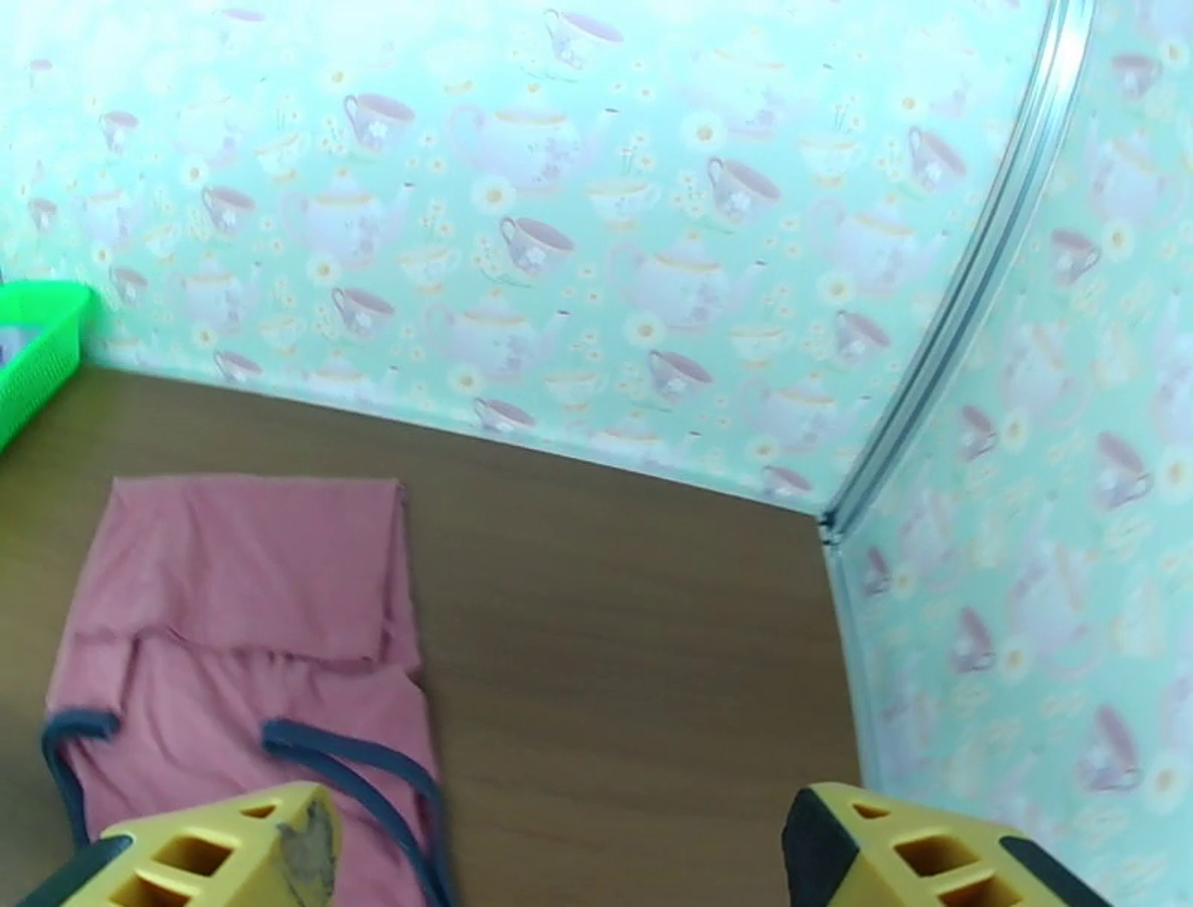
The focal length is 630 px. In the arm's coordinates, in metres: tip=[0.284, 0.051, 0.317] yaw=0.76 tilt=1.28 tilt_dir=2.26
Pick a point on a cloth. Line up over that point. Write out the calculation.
Cloth: pixel (237, 657)
Going straight down, the gripper lands: below the image
Error right in the image: about -0.179 m
Error up in the image: about 0.165 m
Image right, in the arm's axes = (cos(yaw), sin(yaw)) = (cos(0.76), sin(0.76)) = (0.725, 0.689)
Image up, in the arm's axes = (-sin(yaw), cos(yaw)) = (-0.689, 0.725)
Move = error right * image right + error up * image up = -0.179 * (0.725, 0.689) + 0.165 * (-0.689, 0.725) = (-0.243, -0.004) m
New position = tip + move = (0.284, 0.051) + (-0.243, -0.004) = (0.041, 0.047) m
Length of the move = sqrt((-0.243)^2 + (-0.004)^2) = 0.243 m
Lined up to begin with (within 0.02 m)? 0.243 >= 0.02, so no
